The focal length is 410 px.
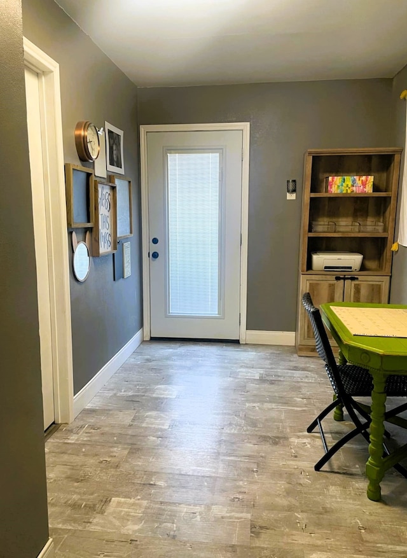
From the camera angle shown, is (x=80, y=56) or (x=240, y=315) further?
(x=240, y=315)

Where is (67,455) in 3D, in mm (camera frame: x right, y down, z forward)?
(-754, 977, 2248)

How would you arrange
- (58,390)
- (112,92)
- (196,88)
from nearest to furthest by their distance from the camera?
1. (58,390)
2. (112,92)
3. (196,88)

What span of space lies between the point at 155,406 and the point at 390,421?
1.49 metres

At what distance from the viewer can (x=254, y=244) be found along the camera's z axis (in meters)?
4.01

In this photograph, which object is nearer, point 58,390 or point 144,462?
point 144,462

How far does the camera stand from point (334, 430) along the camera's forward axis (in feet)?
8.20

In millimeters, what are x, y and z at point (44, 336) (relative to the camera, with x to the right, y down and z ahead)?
(-952, 347, 2439)

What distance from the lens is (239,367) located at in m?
3.52

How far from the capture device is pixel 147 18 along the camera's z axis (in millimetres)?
2553

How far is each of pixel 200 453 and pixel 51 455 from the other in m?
0.83

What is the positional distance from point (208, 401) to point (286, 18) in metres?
2.56

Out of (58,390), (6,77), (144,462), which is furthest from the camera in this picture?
(58,390)

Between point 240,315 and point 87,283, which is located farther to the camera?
point 240,315

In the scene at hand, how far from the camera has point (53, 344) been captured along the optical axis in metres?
2.51

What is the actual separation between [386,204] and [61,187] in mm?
2811

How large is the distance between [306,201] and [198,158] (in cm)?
111

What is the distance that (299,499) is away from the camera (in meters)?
1.91

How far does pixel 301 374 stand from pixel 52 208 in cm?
230

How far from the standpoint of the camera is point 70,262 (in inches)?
101

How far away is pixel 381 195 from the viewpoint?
353 cm

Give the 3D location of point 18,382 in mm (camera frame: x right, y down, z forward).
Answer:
(-603, 335, 1323)

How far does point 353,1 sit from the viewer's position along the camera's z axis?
7.68 feet
